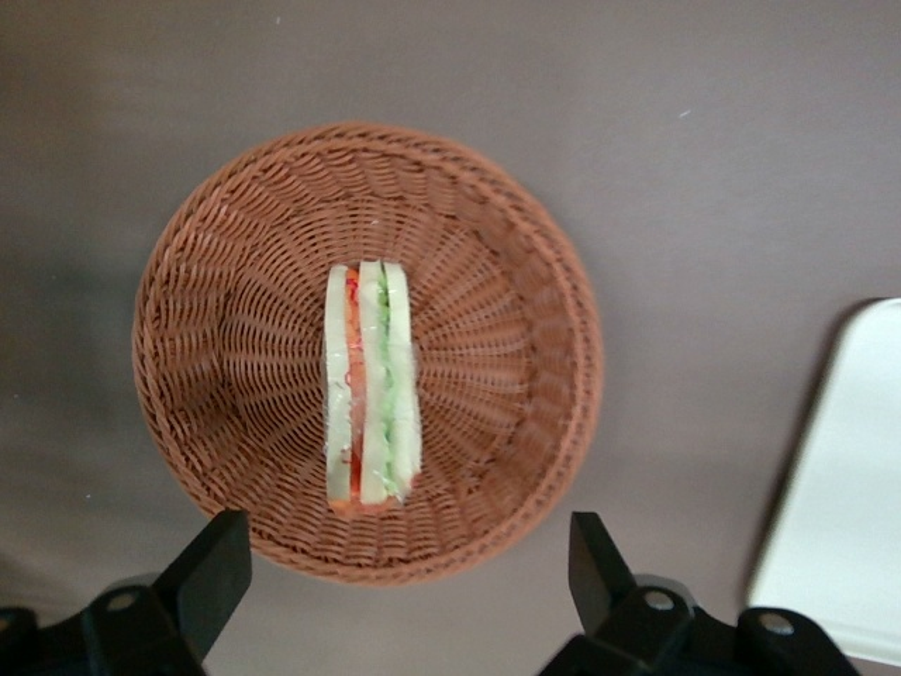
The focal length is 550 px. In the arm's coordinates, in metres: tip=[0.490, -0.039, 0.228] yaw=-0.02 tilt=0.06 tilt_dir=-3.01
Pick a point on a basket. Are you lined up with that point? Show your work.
Basket: at (494, 255)
Where the gripper would land: (454, 367)
Error right in the picture ≈ 0.029 m
Error up in the picture ≈ 0.075 m
Picture right, in the arm's axes = (cos(yaw), sin(yaw)) = (cos(-0.02), sin(-0.02)) = (1.000, -0.020)
Picture up, in the arm's axes = (-sin(yaw), cos(yaw)) = (0.020, 1.000)
Move = error right * picture right + error up * picture up = 0.029 * (1.000, -0.020) + 0.075 * (0.020, 1.000) = (0.031, 0.074) m
Goal = tip + move = (0.490, -0.039) + (0.031, 0.074) = (0.521, 0.035) m
Length of the move = sqrt(0.031^2 + 0.074^2) = 0.080 m
Lined up (within 0.02 m)? 0.080 >= 0.02, so no
